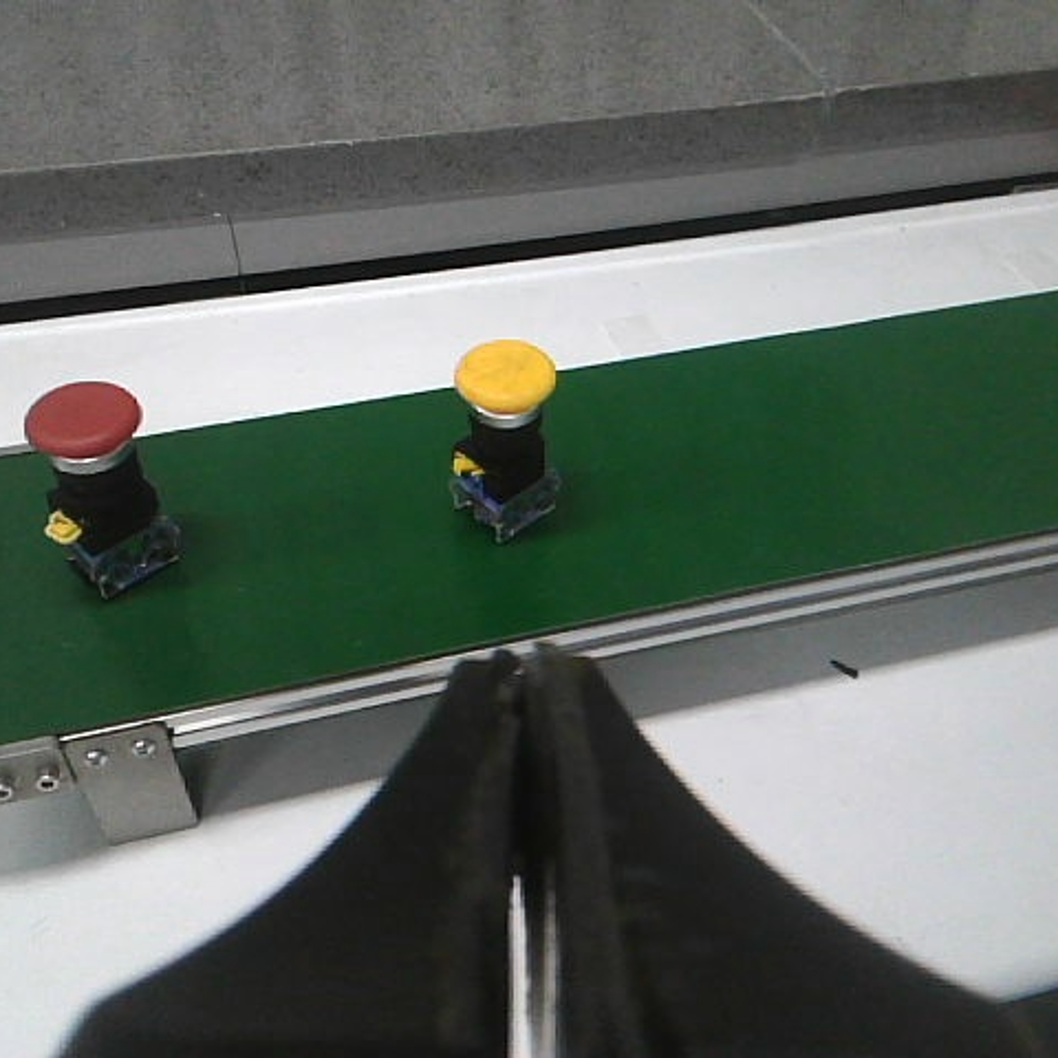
> If the yellow cap at column 503, row 375 and the red button at column 82, row 419 were packed in a box in reverse order from how the photo shows them, which side would the yellow cap at column 503, row 375 be on, left or right?
left
> In the camera image, the yellow cap at column 503, row 375 is present on which side of the red button at column 82, row 419: left or right?
right
